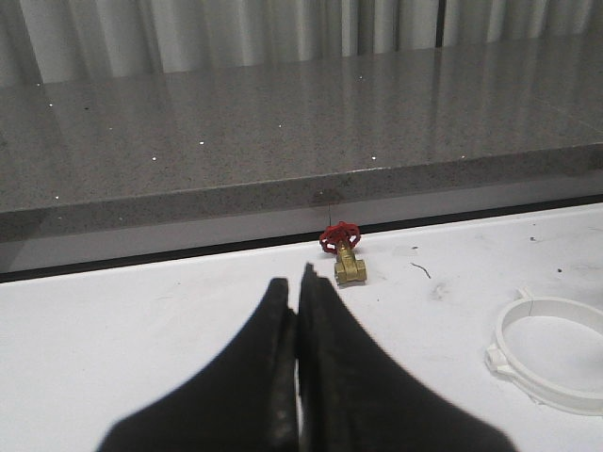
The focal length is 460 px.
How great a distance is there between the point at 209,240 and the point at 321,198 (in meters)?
0.16

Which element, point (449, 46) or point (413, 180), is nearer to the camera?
point (413, 180)

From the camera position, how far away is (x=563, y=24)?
119.1cm

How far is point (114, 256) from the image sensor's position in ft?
1.95

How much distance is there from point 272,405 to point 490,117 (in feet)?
2.35

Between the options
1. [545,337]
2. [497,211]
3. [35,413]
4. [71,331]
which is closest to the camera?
[35,413]

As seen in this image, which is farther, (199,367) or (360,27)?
(360,27)

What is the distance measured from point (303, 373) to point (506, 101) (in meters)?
0.77

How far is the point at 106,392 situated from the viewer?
1.387 ft

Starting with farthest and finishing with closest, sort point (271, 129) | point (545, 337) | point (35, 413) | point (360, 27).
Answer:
point (360, 27), point (271, 129), point (545, 337), point (35, 413)

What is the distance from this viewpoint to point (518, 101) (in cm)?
75.7

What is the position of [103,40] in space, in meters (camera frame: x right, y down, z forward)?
(-0.453, -0.373, 1.059)

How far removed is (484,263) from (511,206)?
5.29 inches

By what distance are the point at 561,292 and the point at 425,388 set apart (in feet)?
1.65

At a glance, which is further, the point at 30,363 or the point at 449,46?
the point at 449,46

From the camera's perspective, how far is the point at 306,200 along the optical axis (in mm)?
586

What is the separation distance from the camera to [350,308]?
0.50m

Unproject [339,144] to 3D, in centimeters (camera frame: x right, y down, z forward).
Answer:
(5.3, -8.6, 65.1)

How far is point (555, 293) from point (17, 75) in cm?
117.5

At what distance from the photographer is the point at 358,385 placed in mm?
72

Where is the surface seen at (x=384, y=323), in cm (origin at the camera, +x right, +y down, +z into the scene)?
(8.4, 12.1, 47.4)

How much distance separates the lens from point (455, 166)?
58.5 centimetres

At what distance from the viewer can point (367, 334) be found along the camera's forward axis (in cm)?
9.1
